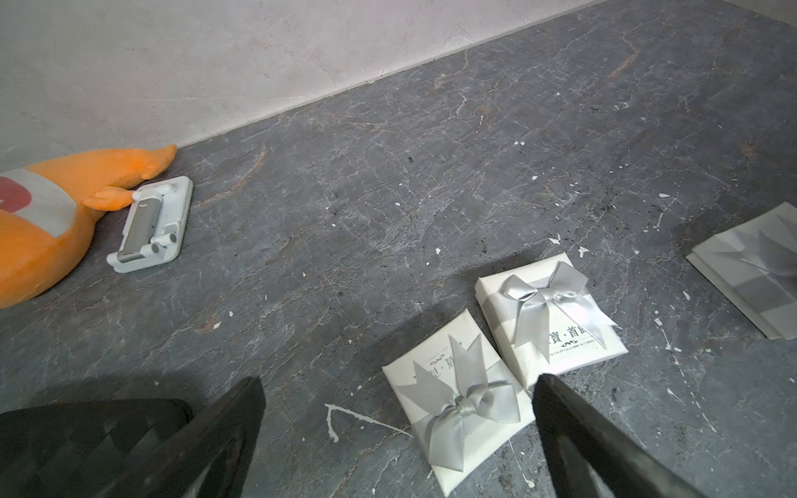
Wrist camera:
[request] Do you know how wide the large bow-topped box seen at 466,403 is? Answer in centimeters. A rough figure will do. Write numbers in words.
[reply] Seven centimetres.
[request] please estimate depth for the large bow-topped box seen at 466,403
Answer in centimeters. A rough figure will do. Write numbers in words.
[reply] Seventeen centimetres.
